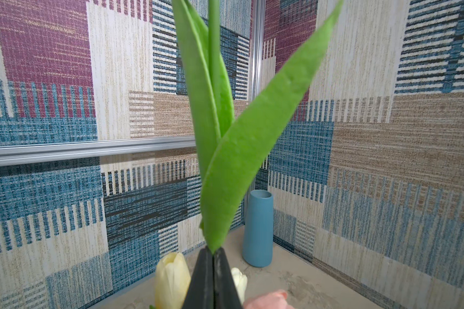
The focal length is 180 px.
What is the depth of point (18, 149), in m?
0.320
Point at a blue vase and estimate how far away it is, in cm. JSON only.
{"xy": [258, 238], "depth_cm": 56.8}
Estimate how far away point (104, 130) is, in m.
0.444
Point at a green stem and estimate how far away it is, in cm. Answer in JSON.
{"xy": [211, 41], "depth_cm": 7.9}
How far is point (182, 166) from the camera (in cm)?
61.2
